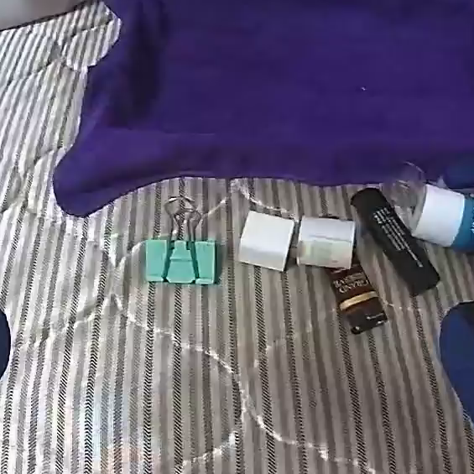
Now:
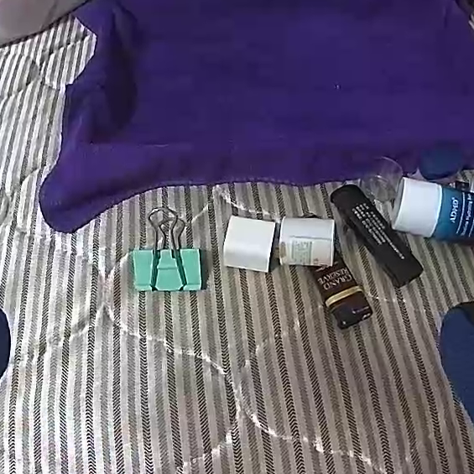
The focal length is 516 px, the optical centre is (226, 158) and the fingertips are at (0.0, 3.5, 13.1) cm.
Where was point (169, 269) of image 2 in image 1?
[183, 260]
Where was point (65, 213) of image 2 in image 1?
[78, 197]
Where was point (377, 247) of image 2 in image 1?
[395, 253]
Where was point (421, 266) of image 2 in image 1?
[438, 275]
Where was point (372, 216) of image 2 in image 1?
[393, 222]
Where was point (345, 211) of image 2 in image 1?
[365, 215]
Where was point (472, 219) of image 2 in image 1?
out of view
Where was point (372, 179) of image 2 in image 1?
[395, 183]
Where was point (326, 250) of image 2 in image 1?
[345, 252]
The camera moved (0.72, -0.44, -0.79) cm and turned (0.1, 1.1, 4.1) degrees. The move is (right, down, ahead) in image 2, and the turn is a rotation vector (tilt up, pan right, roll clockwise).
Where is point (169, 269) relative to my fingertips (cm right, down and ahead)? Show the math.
Match in image 1: (183, 260)
Lens distortion: too large to triangulate
Estimated depth: about 30.8 cm
Right of the camera: about -3.5 cm
Down from the camera: about 6.8 cm
Offset = (right, down, depth) - fingertips = (-3.5, 6.8, 30.8) - (0.0, 3.5, 13.1) = (-3.5, 3.3, 17.7) cm
Would the fingertips close on that exact spot? no
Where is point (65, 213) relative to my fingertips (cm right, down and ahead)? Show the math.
Match in image 1: (78, 197)
Lens distortion: small
With the camera's turn undone = (78, 197) rotated by (-0.1, -1.1, -4.1) degrees = (70, 209)
Parallax in x = 70 - 65 = 5 px, too small to triangulate
Estimated depth: about 33.8 cm
Right of the camera: about -11.0 cm
Down from the camera: about 3.8 cm
Offset = (right, down, depth) - fingertips = (-11.0, 3.8, 33.8) - (0.0, 3.5, 13.1) = (-11.0, 0.3, 20.7) cm
Would the fingertips close on that exact spot? no
